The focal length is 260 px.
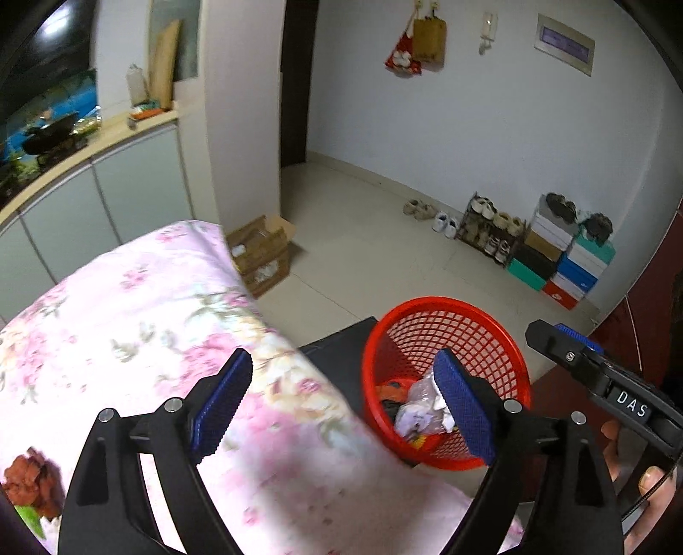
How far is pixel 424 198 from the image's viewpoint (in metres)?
1.842

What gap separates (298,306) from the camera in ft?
3.668

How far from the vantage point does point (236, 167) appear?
858 millimetres

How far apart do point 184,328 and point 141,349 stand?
5.4 cm

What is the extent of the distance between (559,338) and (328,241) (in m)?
1.376

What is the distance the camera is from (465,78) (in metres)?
1.124

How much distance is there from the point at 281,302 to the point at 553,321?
1.561 metres

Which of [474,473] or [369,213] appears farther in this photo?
[369,213]

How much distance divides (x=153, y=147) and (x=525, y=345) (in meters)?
1.895

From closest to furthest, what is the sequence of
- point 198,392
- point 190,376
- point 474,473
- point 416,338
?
point 198,392, point 190,376, point 416,338, point 474,473

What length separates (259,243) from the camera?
3.271 feet

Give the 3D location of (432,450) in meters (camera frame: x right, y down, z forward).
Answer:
(0.135, 0.245, 0.314)

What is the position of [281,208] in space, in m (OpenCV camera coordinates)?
(-0.388, -0.495, 1.643)

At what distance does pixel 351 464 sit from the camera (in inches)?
6.32

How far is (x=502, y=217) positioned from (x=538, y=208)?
0.255m

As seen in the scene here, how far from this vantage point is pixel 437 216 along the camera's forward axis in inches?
64.66

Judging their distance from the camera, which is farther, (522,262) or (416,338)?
(522,262)

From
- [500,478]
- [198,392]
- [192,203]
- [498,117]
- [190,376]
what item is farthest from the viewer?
[498,117]

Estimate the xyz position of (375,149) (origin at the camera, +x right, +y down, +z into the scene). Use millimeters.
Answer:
(276, -1055, 1862)

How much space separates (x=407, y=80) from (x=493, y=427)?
1972 millimetres

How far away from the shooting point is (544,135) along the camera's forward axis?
1027 millimetres

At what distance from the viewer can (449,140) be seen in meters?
1.469

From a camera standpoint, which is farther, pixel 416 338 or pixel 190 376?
pixel 416 338
